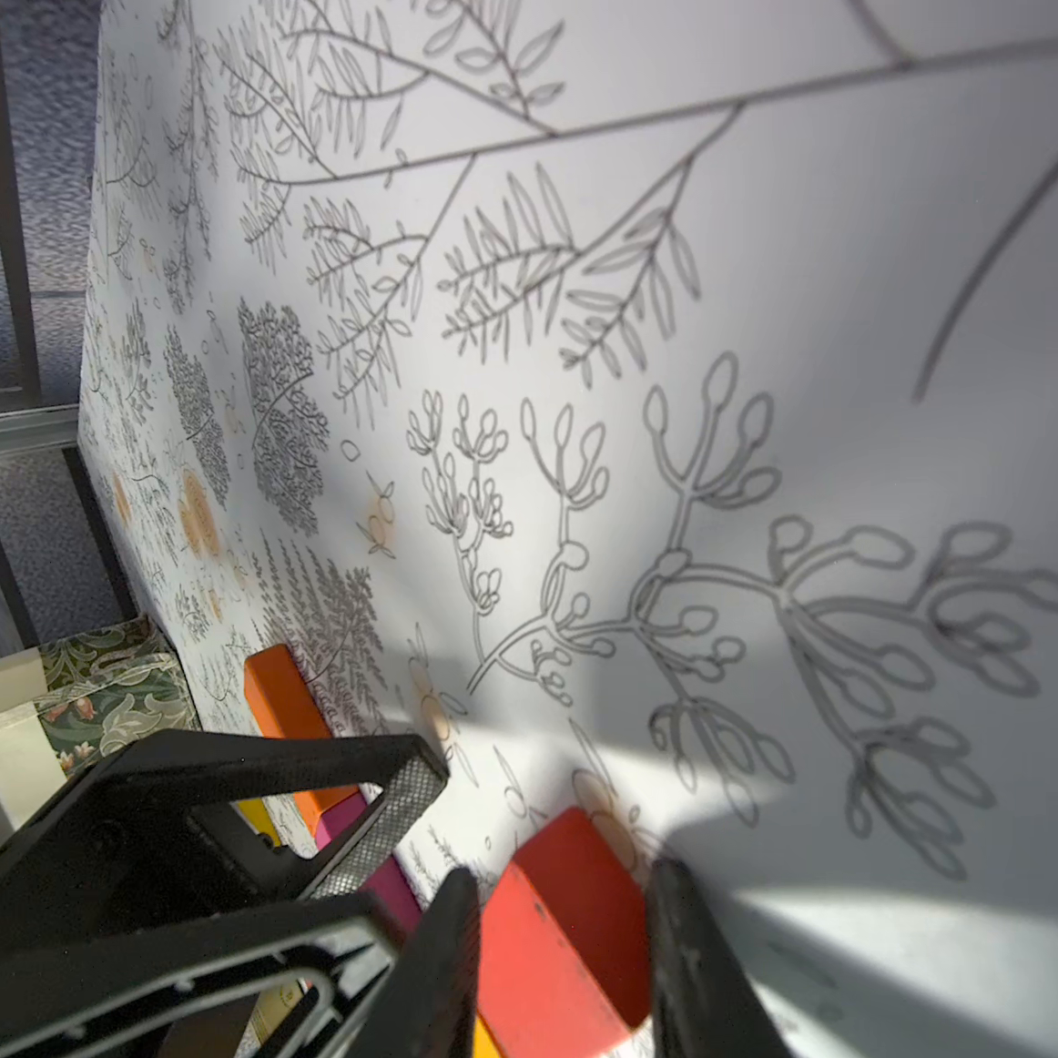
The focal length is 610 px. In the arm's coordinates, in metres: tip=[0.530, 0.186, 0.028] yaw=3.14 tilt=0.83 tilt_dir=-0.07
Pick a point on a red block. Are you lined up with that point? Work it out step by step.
Red block: pixel (562, 938)
Going straight down, the gripper lands at: (576, 886)
Error right in the picture: about 0.001 m
Error up in the picture: about -0.006 m
Picture right, in the arm's axes = (cos(yaw), sin(yaw)) = (cos(3.14), sin(3.14)) = (-1.000, 0.002)
Picture up, in the arm's axes = (-sin(yaw), cos(yaw)) = (-0.002, -1.000)
Move = error right * picture right + error up * picture up = 0.001 * (-1.000, 0.002) + (-0.006) * (-0.002, -1.000) = (-0.001, 0.006) m
Target = tip + move = (0.530, 0.186) + (-0.001, 0.006) = (0.529, 0.192) m
Distance to move = sqrt((-0.001)^2 + 0.006^2) = 0.006 m
Lined up (within 0.02 m)? 0.006 < 0.02, so yes
